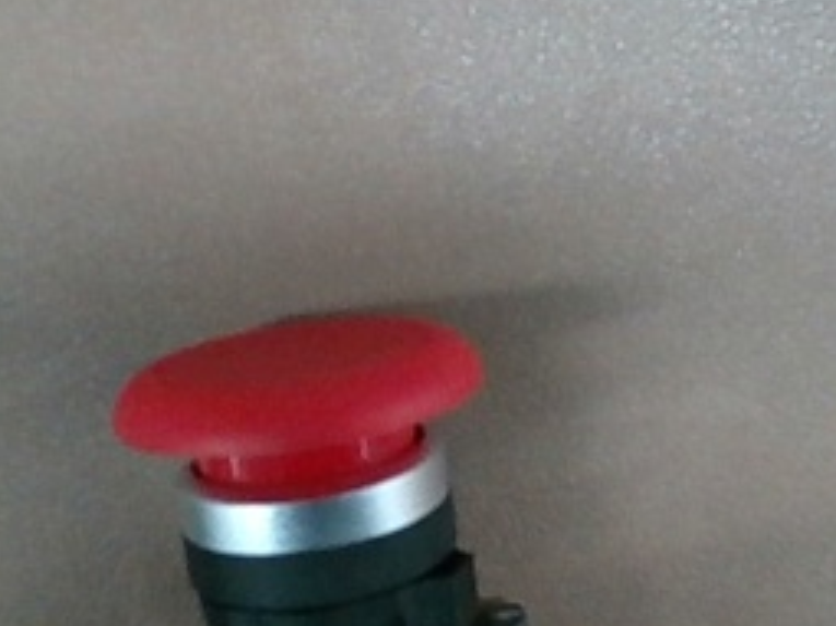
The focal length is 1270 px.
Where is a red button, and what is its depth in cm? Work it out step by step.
Position in the image: (299, 408)
Edges: (116, 406), (454, 406)
Size in pixels = 454 - 116 = 338 px
Physical size ≈ 3.6 cm
Depth = focal length × physical size / size in pixels = 1270 × 3.6 / 338 = 13.5 cm
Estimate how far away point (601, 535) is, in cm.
16.1
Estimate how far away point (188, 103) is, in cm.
15.2
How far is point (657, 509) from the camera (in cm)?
16.1
